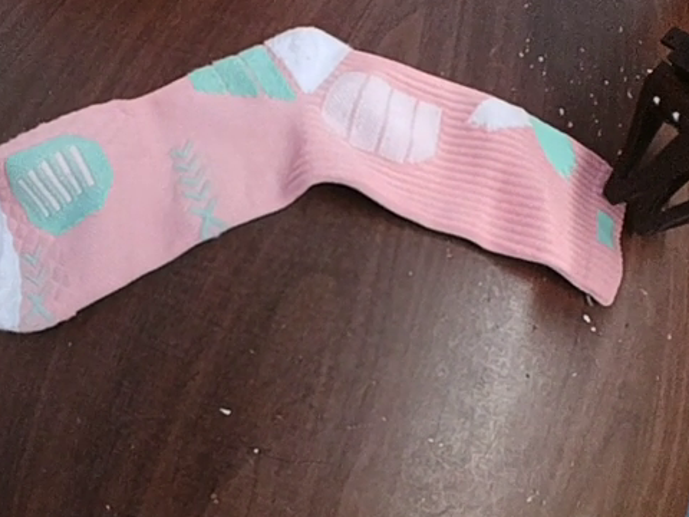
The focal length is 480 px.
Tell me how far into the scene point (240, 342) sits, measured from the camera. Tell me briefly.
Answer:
Somewhere near 20.7 centimetres.
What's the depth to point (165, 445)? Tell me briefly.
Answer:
18.9 centimetres, roughly.
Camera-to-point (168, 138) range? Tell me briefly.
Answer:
Around 21.7 centimetres.
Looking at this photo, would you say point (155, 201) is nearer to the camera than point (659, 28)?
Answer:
yes
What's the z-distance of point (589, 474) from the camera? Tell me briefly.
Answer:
That's 21.9 centimetres.
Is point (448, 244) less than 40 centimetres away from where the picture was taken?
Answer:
yes
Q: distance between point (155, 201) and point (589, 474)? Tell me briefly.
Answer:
Roughly 26.0 centimetres in a straight line.
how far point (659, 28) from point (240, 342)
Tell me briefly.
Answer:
They're about 42.0 centimetres apart.
